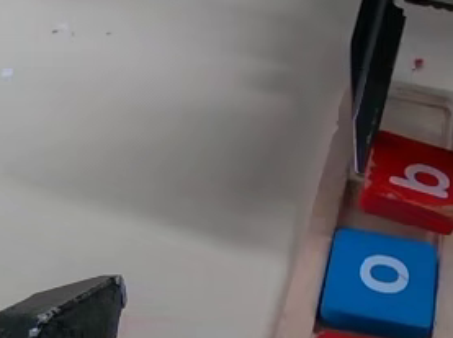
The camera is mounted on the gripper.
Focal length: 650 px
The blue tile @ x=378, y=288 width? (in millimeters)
31 millimeters.
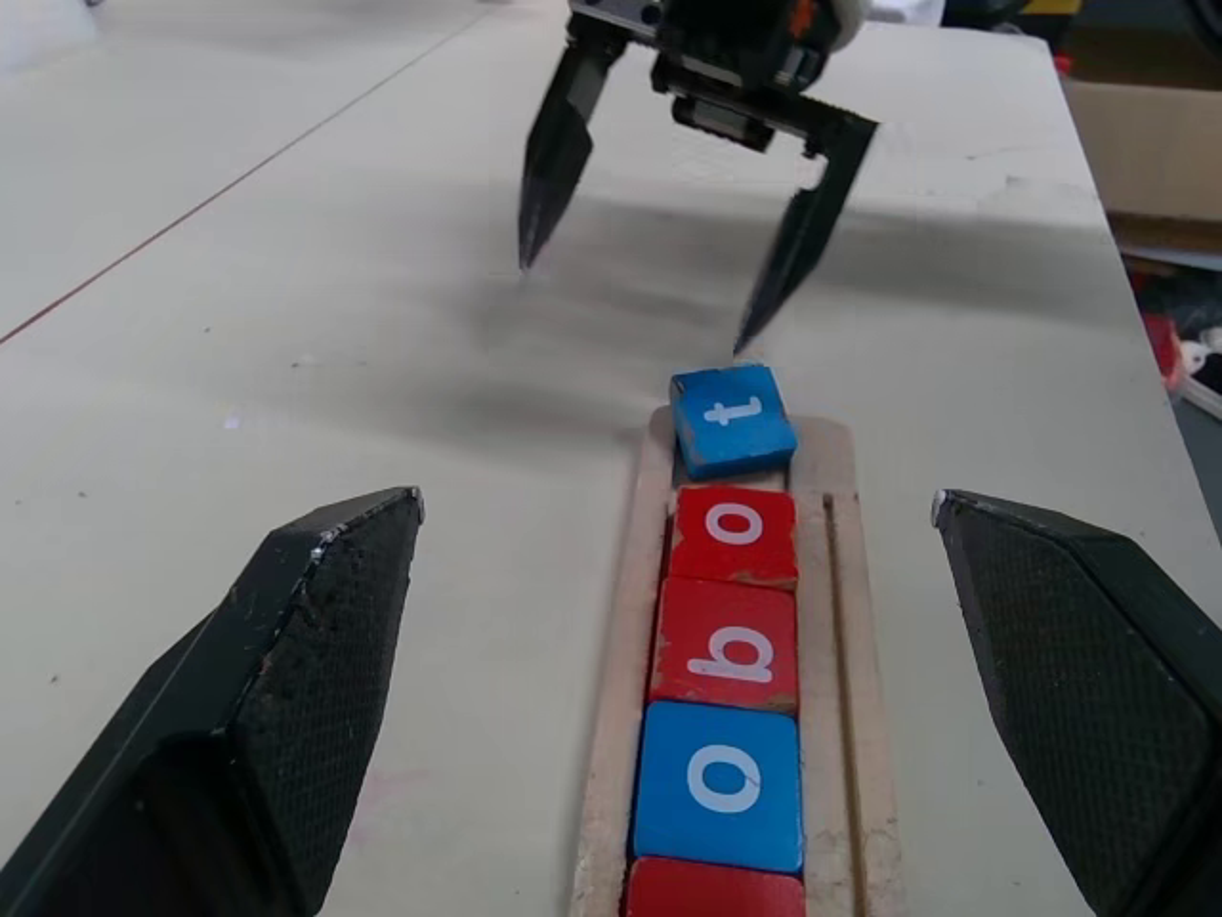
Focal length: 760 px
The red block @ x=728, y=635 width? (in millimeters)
30 millimeters.
